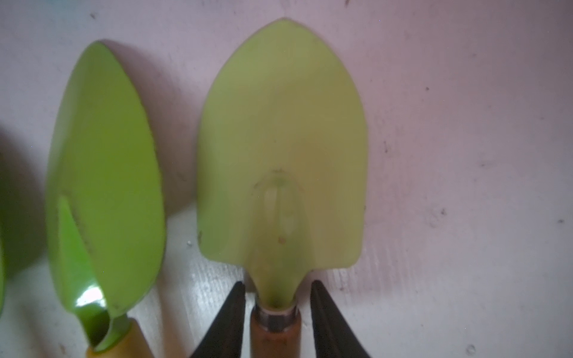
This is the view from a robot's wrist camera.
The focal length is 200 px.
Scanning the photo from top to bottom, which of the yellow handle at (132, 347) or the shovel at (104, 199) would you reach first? the shovel
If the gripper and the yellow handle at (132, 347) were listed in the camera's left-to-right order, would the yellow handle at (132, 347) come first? yes
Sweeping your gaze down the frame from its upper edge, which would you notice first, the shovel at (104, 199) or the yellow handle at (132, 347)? the shovel
